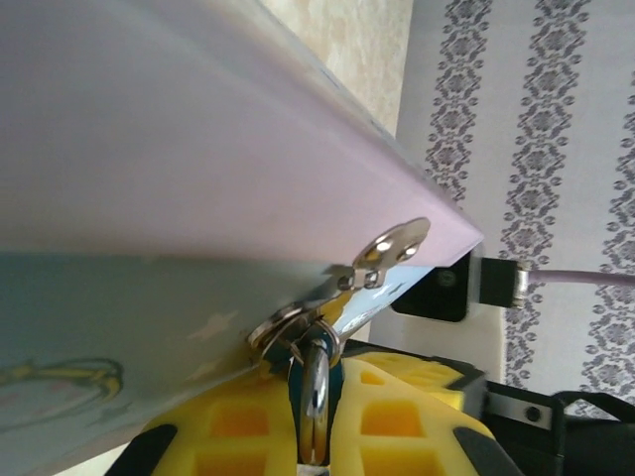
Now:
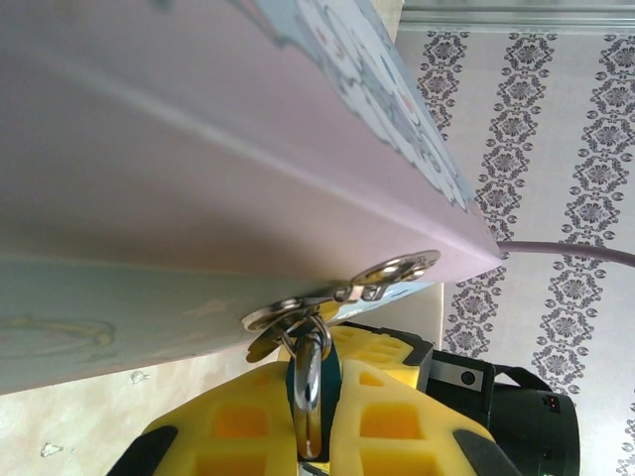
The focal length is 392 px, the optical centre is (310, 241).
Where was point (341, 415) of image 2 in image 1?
on the gripper
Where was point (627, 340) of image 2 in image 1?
out of view
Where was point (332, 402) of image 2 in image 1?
on the gripper
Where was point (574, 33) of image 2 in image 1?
out of view
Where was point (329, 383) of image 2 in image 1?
on the gripper
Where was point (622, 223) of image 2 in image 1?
out of view
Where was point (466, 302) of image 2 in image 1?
hidden
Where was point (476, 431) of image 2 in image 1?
on the gripper
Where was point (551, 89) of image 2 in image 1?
[592, 33]
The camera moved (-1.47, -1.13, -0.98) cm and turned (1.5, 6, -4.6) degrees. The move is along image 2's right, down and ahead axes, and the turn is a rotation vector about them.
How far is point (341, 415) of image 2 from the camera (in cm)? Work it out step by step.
Same point in image 1: it moves with the camera, so can't triangulate
Depth: about 6.7 cm
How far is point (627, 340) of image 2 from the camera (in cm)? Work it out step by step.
Same point in image 1: out of view, so can't triangulate
Depth: about 56.9 cm
